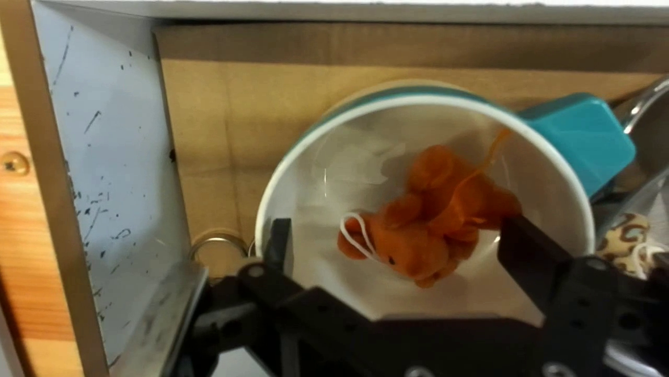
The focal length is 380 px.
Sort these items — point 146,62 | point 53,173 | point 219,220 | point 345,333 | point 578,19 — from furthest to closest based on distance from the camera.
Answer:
point 219,220, point 146,62, point 578,19, point 53,173, point 345,333

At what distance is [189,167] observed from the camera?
8.42 inches

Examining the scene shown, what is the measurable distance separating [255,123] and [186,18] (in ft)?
0.191

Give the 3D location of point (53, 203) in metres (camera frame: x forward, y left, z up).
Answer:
(0.130, 0.095, -0.005)

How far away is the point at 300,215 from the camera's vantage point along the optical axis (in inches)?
7.34

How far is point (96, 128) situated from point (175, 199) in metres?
0.073

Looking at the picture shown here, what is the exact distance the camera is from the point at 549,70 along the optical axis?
0.180 meters

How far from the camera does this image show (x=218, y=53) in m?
0.190

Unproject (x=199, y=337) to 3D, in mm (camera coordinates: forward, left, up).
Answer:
(99, 35, -38)

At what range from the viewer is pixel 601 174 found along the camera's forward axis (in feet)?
0.507

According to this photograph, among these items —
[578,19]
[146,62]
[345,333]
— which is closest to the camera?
[345,333]

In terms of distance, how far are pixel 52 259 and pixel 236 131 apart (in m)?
0.101

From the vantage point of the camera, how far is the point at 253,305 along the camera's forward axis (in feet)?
0.343

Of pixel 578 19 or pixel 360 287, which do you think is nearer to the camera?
pixel 578 19

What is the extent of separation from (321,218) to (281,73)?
75mm

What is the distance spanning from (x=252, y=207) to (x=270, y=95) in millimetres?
65

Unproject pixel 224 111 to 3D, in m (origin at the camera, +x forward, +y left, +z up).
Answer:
(0.200, 0.057, 0.041)

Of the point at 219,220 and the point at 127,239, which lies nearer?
the point at 127,239

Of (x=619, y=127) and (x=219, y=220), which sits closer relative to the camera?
(x=619, y=127)

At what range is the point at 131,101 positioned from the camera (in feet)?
0.566

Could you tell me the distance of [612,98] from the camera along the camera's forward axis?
7.17 inches

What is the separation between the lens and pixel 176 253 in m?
0.220

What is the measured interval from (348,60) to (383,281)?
113mm
